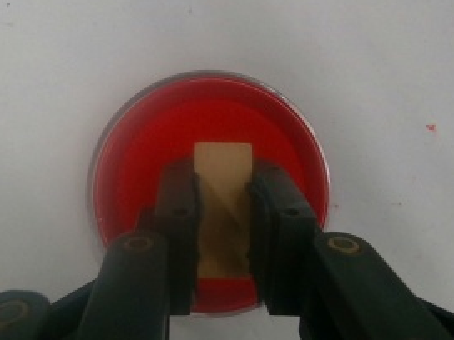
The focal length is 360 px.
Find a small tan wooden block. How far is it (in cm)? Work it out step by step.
Position in the image: (221, 157)
Edges: (223, 144), (223, 277)
Size in pixels = 277 - 144 = 133 px
True size ≈ 3.4 cm
Depth = focal length × true size / size in pixels = 360 × 3.4 / 133 = 9.2 cm
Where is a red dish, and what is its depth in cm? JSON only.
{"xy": [216, 107], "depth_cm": 12.0}
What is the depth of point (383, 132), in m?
0.14
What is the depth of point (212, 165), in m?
0.09
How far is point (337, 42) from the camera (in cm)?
13.6
